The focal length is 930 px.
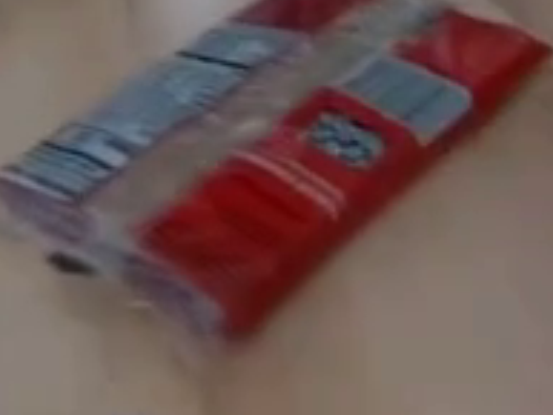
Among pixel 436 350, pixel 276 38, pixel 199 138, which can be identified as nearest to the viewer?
pixel 436 350

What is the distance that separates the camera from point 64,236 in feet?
0.86

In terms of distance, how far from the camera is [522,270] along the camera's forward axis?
257 mm

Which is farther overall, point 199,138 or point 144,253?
point 199,138

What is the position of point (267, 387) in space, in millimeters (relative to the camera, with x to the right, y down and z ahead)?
(-2, 45, 229)

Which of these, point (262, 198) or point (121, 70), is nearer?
point (262, 198)

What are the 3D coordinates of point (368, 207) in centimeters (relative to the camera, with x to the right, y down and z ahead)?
(2.6, 0.0, 26.9)

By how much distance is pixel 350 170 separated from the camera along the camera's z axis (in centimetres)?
26.9

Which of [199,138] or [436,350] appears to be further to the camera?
[199,138]

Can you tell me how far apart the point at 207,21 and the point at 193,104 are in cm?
7.6

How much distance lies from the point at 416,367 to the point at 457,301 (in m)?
0.03

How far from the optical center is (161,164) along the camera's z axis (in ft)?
0.89

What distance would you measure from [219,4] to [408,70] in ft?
0.32

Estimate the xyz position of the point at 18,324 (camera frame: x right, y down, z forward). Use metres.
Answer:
(-0.071, 0.032, 0.247)

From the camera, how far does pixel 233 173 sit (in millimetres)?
266

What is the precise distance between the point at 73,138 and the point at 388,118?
95 mm

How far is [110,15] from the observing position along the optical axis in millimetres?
365

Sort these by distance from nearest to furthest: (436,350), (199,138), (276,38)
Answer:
(436,350) < (199,138) < (276,38)

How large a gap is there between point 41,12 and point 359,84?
0.14 m

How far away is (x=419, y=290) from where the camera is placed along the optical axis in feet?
0.83

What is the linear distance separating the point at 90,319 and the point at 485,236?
113 mm

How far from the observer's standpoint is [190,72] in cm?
30.5

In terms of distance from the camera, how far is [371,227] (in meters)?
0.27
